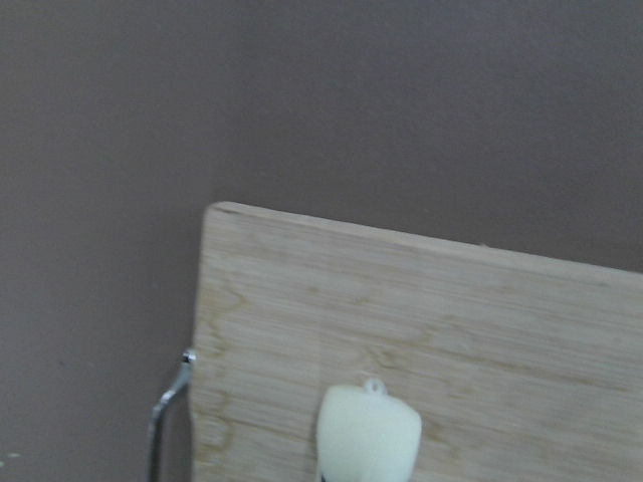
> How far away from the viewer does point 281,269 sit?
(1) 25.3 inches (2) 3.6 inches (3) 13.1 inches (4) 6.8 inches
(4) 6.8 inches
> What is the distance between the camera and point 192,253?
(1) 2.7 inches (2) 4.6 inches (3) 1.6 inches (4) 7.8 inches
(4) 7.8 inches
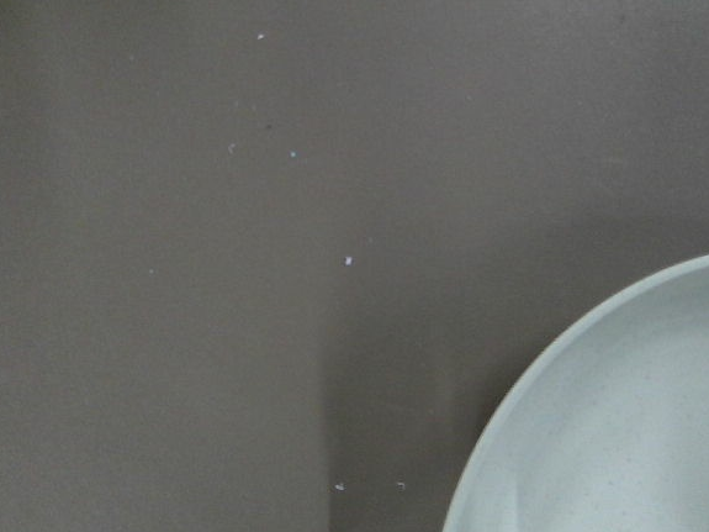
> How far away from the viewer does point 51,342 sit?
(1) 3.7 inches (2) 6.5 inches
(2) 6.5 inches
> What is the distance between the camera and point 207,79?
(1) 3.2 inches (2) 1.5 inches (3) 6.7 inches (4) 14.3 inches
(3) 6.7 inches
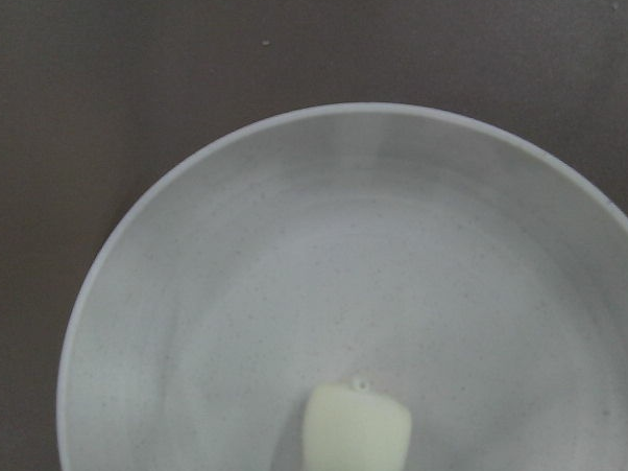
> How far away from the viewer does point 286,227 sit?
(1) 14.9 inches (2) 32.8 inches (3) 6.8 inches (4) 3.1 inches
(3) 6.8 inches
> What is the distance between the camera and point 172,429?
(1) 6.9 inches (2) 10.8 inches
(1) 6.9 inches
